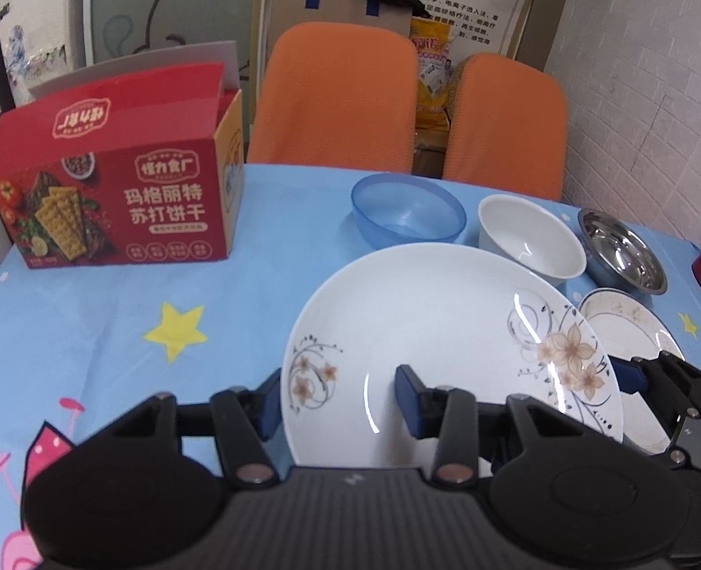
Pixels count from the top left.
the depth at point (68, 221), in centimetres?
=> 20.8
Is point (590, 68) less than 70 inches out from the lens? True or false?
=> True
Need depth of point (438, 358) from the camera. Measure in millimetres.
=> 170
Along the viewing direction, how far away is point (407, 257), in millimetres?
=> 182
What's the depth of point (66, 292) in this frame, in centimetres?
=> 22.3
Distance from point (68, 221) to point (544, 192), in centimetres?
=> 103.9
